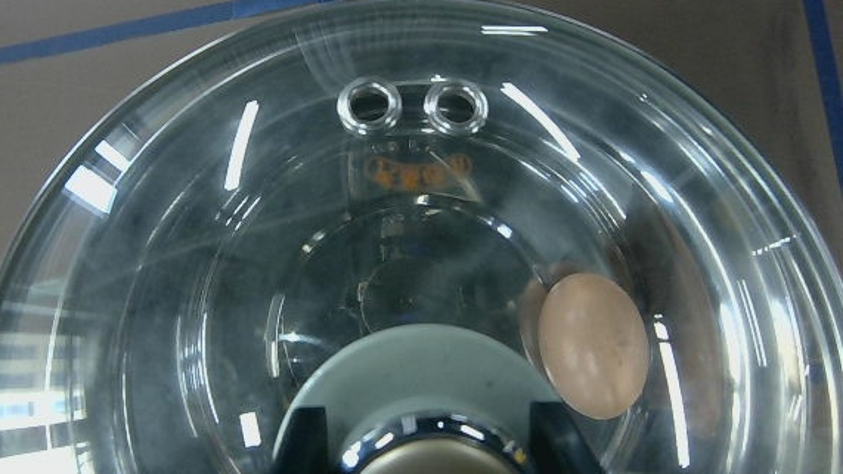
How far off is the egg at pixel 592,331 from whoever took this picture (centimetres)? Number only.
26.3
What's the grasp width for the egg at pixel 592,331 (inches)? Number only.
1.6
